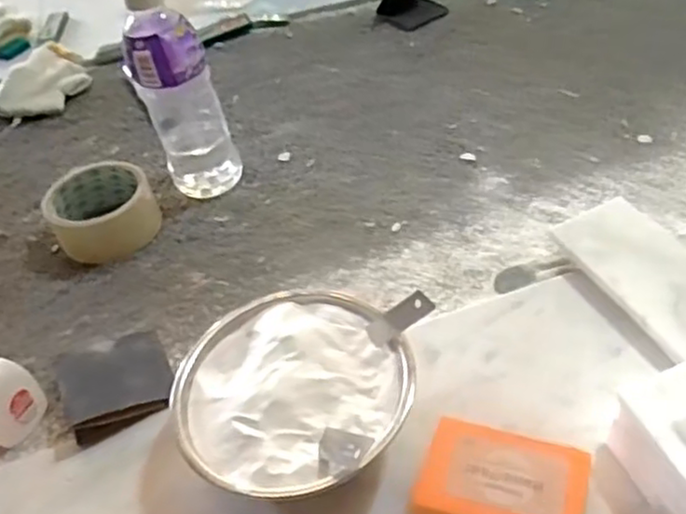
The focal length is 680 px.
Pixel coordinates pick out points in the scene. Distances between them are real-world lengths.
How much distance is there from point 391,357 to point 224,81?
48.9 centimetres

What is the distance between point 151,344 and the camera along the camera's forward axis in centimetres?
54.2

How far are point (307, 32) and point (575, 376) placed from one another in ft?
1.987

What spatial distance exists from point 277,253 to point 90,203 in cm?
19.4

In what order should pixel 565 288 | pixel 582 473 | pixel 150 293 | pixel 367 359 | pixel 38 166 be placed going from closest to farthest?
pixel 582 473
pixel 367 359
pixel 565 288
pixel 150 293
pixel 38 166

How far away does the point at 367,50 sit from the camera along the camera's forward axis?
0.841m

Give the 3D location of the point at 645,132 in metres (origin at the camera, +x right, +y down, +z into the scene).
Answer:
(0.301, -0.124, 0.649)

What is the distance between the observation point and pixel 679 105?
0.679 meters

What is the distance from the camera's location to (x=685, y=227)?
55.4 cm

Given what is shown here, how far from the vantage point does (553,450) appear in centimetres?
39.5

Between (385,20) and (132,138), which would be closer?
(132,138)

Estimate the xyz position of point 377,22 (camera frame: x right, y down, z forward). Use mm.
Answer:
(47, -308, 883)

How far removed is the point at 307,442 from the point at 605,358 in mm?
215

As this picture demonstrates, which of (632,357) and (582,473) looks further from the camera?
(632,357)

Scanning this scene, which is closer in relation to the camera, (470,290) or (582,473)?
(582,473)

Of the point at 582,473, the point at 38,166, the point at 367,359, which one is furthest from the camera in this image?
the point at 38,166

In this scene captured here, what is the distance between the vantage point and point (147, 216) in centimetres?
63.1

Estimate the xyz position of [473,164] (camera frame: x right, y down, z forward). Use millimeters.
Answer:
(128, -91, 653)

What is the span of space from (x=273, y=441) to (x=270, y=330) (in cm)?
8.0

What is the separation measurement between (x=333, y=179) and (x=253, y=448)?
323 millimetres

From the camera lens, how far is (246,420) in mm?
414

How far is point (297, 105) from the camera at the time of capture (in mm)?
757

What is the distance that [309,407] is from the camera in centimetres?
42.0
